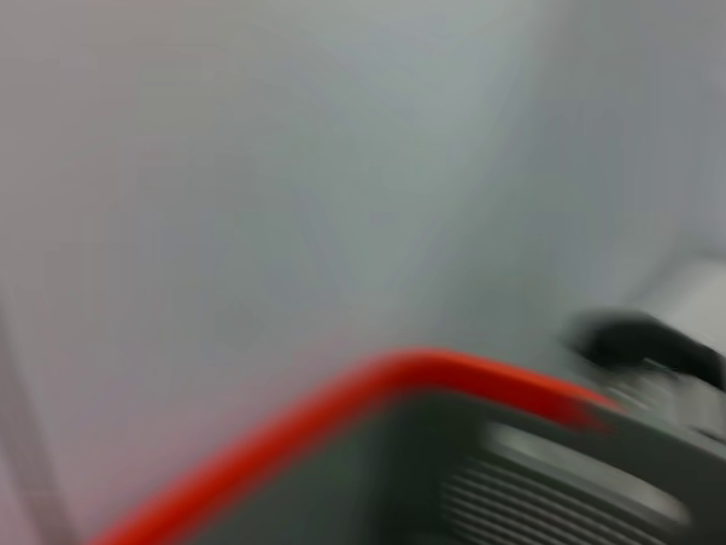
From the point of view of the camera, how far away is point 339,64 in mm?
394

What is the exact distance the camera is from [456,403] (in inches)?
17.78

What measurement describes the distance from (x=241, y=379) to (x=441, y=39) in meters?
0.234

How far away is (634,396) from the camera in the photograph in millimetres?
553

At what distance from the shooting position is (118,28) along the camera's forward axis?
30.5 centimetres

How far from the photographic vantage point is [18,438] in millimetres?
330

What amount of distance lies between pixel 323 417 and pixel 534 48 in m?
0.295

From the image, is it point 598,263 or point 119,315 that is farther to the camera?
point 598,263

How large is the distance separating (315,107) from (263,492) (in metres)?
0.214

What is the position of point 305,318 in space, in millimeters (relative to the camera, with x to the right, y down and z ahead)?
(-34, 28, 436)

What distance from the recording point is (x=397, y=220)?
0.468m

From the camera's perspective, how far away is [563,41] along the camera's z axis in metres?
0.544

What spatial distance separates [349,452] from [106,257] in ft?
0.655

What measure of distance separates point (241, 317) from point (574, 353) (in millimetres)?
279

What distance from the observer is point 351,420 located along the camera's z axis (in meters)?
0.447

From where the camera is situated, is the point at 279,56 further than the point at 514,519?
No

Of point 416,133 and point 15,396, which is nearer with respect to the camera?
point 15,396

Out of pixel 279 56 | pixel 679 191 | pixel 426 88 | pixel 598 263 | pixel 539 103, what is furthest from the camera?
pixel 679 191

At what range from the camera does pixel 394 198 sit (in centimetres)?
46.0

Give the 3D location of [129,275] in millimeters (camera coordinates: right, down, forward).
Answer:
(-109, 1, 344)

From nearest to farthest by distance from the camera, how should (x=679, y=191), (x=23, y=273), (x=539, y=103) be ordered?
(x=23, y=273)
(x=539, y=103)
(x=679, y=191)

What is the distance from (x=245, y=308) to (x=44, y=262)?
114 millimetres

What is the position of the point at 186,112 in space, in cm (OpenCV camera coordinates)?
(-8.1, -7.4, 33.9)
